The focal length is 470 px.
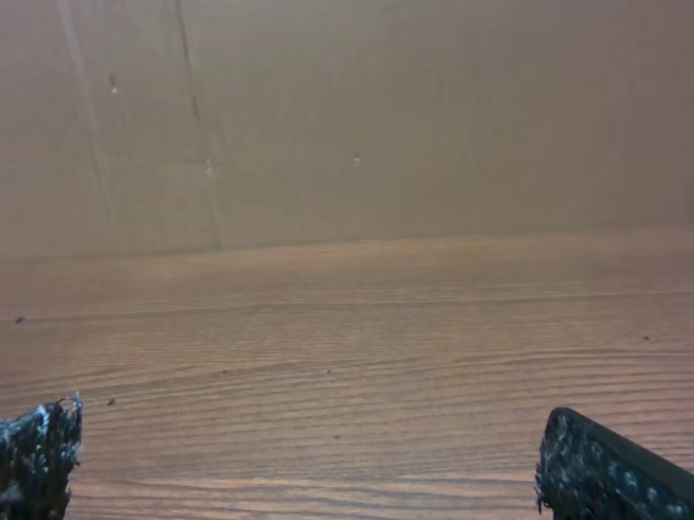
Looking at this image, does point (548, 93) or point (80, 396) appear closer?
point (80, 396)

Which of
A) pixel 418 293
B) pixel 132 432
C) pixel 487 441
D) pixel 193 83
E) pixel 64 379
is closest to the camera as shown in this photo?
pixel 487 441

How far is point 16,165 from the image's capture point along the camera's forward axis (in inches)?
23.26

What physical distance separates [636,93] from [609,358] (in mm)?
346

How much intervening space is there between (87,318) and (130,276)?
0.316 feet

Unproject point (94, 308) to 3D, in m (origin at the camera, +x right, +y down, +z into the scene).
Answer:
(-0.285, 0.055, 0.510)

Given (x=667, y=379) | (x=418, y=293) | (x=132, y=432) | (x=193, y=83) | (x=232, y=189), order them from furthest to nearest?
(x=232, y=189), (x=193, y=83), (x=418, y=293), (x=667, y=379), (x=132, y=432)

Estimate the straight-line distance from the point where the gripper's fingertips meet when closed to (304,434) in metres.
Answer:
0.256

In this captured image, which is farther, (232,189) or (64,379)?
(232,189)

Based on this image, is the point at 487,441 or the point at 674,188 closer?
the point at 487,441

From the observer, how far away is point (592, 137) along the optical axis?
1.912 feet

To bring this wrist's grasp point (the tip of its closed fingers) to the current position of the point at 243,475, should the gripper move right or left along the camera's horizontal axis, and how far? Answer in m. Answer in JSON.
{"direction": "left", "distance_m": 0.061}

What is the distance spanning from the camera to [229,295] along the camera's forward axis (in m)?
0.520

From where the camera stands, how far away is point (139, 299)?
52.1 cm

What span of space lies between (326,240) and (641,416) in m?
0.403

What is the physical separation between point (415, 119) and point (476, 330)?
27.3 cm

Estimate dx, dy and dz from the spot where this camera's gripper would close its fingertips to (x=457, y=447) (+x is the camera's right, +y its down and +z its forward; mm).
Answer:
(80, 90, 223)

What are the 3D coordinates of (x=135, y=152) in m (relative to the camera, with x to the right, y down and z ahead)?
(-0.274, -0.139, 0.586)

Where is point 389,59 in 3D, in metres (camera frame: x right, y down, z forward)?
(0.048, -0.231, 0.543)

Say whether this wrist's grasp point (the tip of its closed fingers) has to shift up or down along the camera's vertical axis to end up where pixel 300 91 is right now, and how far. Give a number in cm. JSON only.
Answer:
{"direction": "up", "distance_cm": 23.6}

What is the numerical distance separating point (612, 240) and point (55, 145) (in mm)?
708

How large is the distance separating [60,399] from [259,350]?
0.561 ft

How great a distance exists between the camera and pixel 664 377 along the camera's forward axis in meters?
0.367

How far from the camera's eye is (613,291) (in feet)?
1.574

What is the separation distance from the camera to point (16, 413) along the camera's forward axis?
0.364 metres

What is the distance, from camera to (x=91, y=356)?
430 mm

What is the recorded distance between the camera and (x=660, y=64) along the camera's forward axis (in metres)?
0.548
